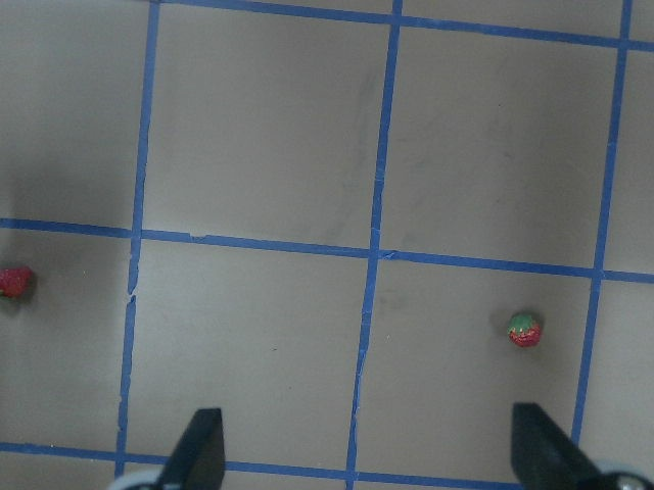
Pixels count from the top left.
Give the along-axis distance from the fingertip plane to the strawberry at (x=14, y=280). The strawberry at (x=14, y=280): 29.8 cm.
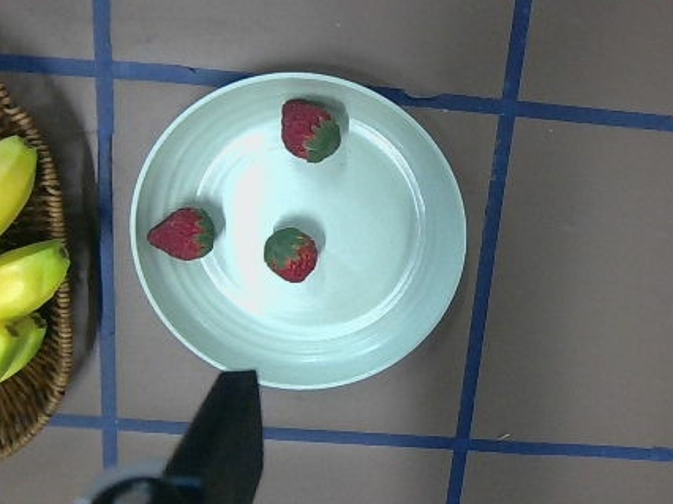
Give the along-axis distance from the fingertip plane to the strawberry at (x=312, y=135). The strawberry at (x=312, y=135): 26.2 cm.
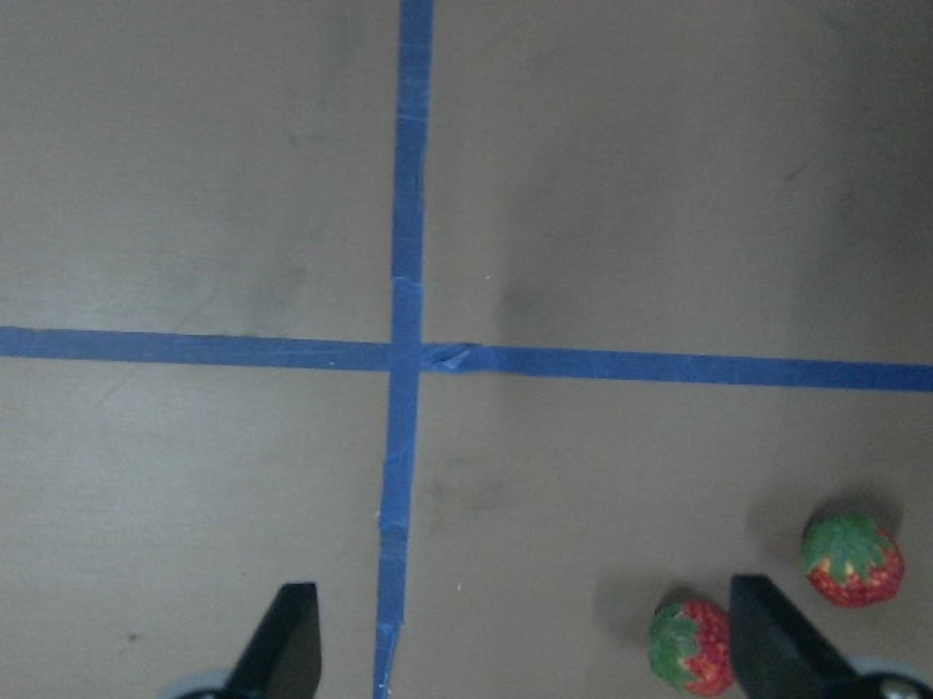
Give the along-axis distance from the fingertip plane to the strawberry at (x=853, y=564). The strawberry at (x=853, y=564): 6.3 cm.
